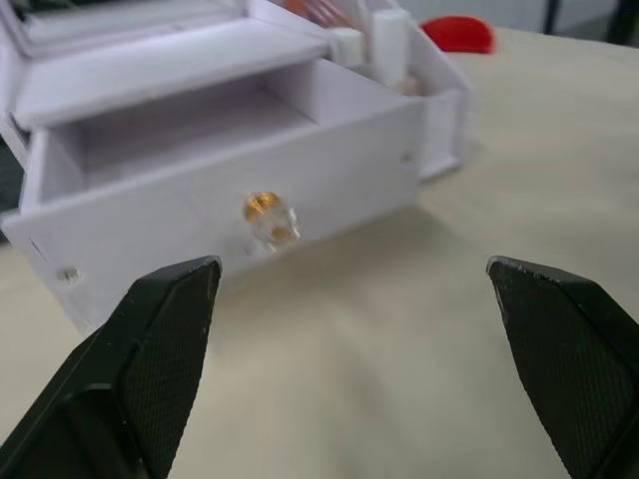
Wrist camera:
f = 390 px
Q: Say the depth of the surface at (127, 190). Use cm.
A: 12.9
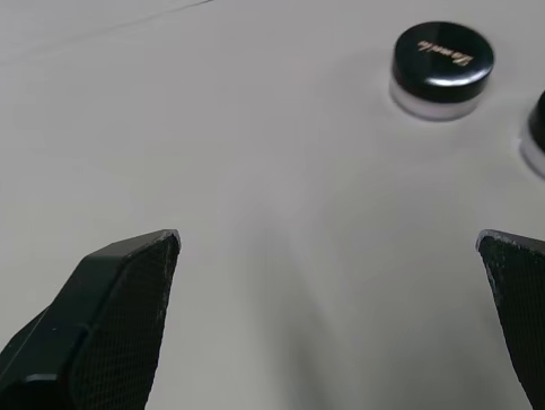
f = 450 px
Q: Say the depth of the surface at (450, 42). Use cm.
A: 23.3
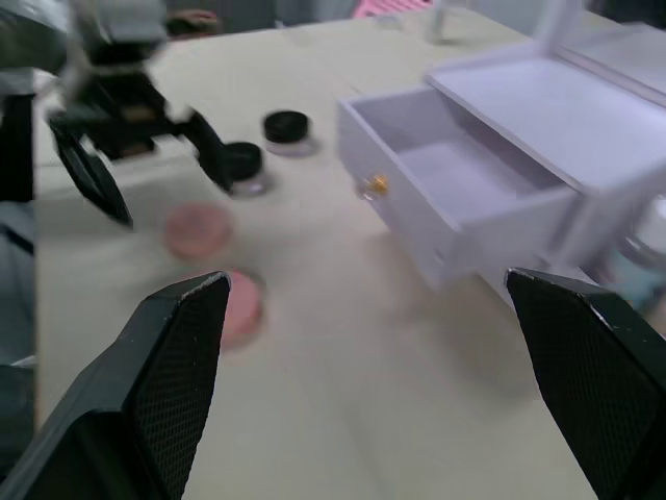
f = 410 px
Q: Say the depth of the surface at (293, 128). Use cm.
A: 43.9
